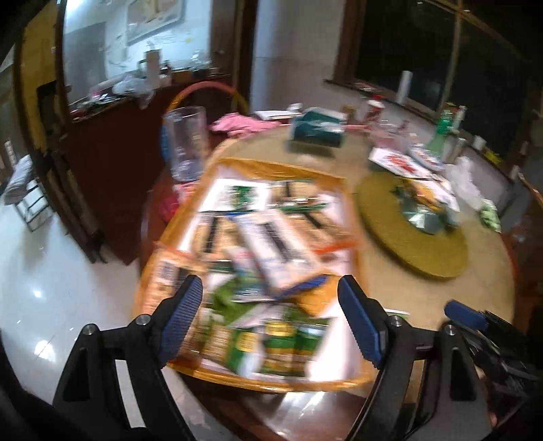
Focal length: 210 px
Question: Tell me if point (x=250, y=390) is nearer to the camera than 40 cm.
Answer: Yep.

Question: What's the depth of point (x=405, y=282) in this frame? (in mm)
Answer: About 281 mm.

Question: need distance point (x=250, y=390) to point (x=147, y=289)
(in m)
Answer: About 0.147 m.

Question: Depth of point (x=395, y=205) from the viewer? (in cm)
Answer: About 38.7 cm.

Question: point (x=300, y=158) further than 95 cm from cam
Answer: Nope.

